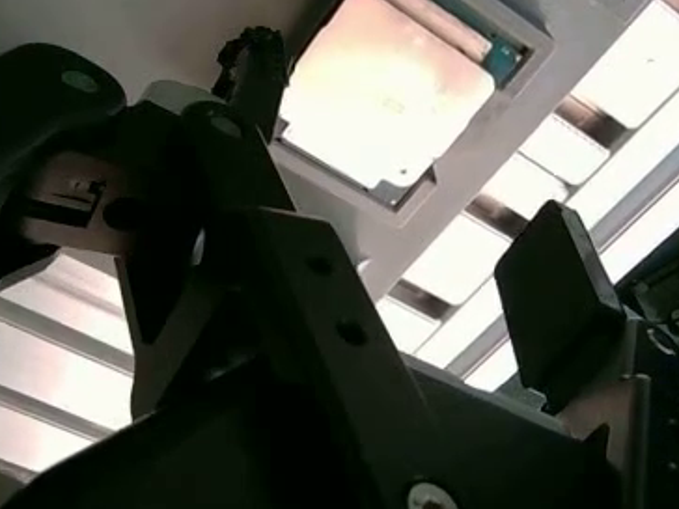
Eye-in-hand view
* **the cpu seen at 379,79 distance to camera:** 7 in
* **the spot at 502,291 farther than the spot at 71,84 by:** 2 in
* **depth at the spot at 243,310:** 4 in
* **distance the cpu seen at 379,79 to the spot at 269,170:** 3 in
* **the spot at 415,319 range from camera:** 10 in
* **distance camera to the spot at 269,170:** 4 in
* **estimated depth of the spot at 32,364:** 10 in
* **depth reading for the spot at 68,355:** 10 in
